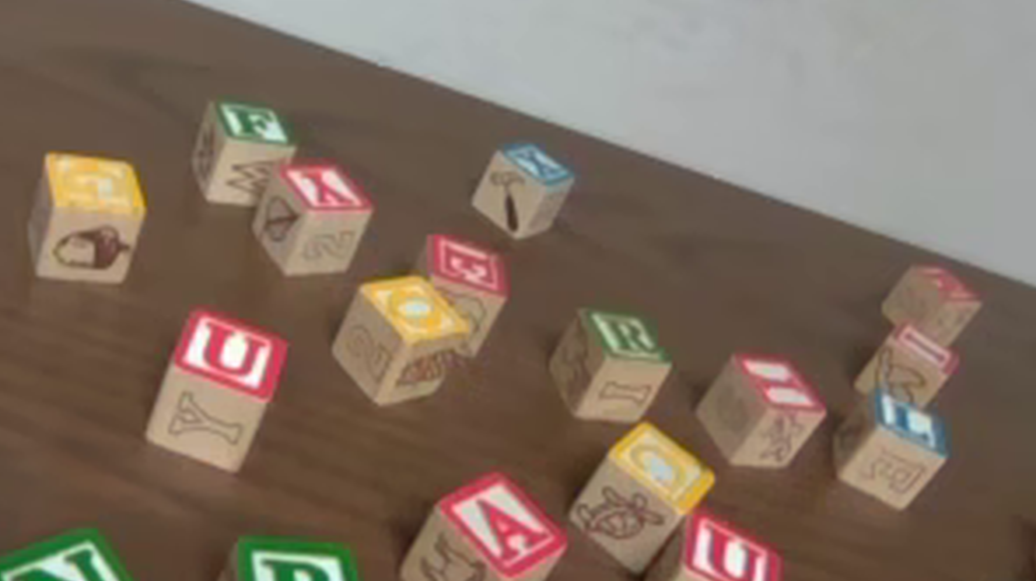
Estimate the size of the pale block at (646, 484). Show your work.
Actual span ~ 3.9 cm
Edge pixels: (600, 543), (677, 447)
Span in pixels = sqrt((677 - 600)**2 + (543 - 447)**2) = 123 px
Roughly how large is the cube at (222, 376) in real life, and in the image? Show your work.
Actual span ~ 4.1 cm
Edge pixels: (190, 458), (243, 324)
Span in pixels = sqrt((243 - 190)**2 + (458 - 324)**2) = 144 px
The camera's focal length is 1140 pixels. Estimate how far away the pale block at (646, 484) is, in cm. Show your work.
Depth = focal length * actual span / span in pixels = 1140 * 3.9 / 123 = 36.1 cm
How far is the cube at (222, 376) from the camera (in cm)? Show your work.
Depth = focal length * actual span / span in pixels = 1140 * 4.1 / 144 = 32.5 cm
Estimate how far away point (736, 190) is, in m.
0.67
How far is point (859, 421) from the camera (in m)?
0.46
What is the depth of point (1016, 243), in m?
0.71
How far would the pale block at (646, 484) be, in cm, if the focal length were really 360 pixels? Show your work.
Depth = focal length * actual span / span in pixels = 360 * 3.9 / 123 = 11.4 cm
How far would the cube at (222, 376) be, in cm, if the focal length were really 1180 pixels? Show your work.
Depth = focal length * actual span / span in pixels = 1180 * 4.1 / 144 = 33.6 cm
